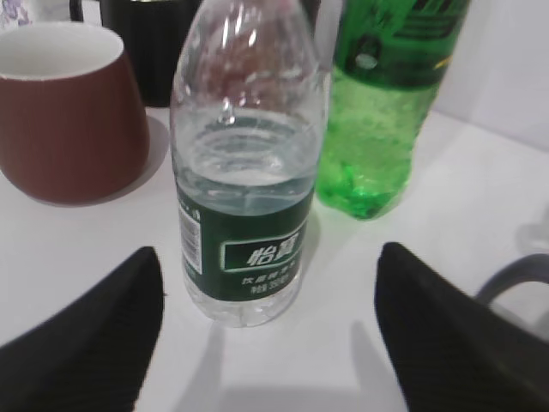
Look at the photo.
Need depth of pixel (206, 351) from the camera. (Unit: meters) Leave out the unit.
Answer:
0.19
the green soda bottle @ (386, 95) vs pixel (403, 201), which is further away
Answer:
pixel (403, 201)
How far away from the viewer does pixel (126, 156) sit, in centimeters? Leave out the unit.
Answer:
25
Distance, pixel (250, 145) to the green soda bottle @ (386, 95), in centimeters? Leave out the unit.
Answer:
10
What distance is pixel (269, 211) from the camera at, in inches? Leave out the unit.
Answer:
6
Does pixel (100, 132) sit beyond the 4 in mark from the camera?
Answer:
Yes
